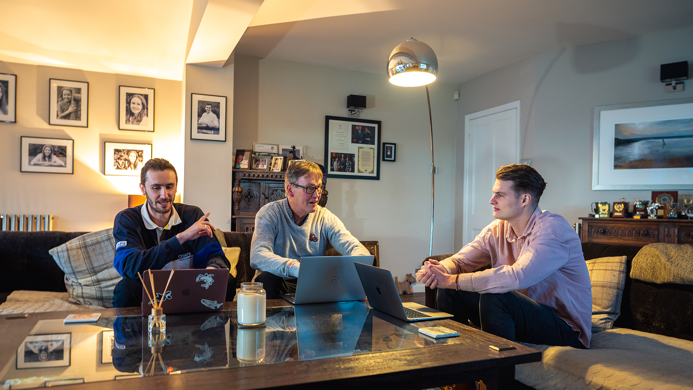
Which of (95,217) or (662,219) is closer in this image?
(662,219)

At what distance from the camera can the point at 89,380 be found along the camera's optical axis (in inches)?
37.1

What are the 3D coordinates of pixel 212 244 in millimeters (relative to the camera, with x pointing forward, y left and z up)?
(2230, 674, -248)

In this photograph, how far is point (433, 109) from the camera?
571 centimetres

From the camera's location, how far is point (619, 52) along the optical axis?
4.19 meters

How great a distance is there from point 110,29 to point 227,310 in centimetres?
344

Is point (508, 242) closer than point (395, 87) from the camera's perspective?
Yes

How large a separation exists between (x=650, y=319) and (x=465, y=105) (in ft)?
13.2

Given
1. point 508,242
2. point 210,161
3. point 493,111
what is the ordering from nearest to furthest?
point 508,242, point 210,161, point 493,111

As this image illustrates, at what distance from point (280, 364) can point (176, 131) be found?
467 cm

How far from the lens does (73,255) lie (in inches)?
101

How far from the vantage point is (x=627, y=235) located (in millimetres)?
3764

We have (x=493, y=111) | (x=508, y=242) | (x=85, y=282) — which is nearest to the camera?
(x=508, y=242)

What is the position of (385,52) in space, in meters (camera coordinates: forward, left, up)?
(4.66, -0.41, 1.50)

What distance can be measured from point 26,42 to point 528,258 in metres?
4.78

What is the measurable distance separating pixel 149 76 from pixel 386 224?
3.28m

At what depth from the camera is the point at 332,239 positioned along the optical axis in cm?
258

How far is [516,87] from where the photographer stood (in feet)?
15.9

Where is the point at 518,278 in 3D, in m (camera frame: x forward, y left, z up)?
(1.71, -0.67, -0.32)

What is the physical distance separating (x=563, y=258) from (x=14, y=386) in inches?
71.1

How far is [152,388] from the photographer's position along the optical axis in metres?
0.90

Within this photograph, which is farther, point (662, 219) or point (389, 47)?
point (389, 47)

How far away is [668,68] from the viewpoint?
386cm
